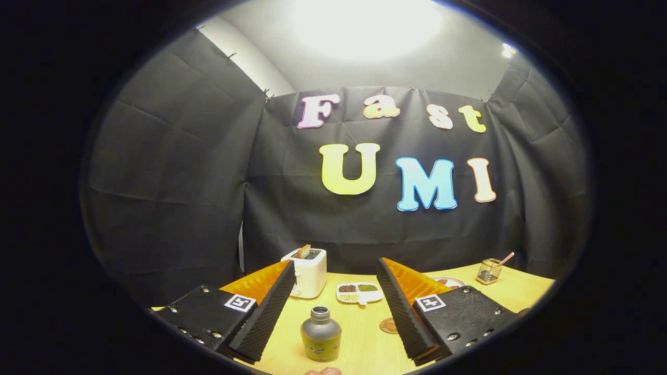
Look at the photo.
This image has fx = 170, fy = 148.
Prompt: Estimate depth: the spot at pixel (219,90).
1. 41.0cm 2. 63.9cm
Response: 2.

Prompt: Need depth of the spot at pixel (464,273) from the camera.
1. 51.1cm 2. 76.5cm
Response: 1.

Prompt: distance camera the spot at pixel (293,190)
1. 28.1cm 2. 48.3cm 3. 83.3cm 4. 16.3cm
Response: 3.

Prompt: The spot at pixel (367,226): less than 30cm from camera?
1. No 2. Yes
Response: 1.

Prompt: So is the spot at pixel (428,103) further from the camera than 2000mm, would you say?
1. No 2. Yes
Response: 1.

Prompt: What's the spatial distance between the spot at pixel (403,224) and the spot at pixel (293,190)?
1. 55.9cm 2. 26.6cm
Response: 1.

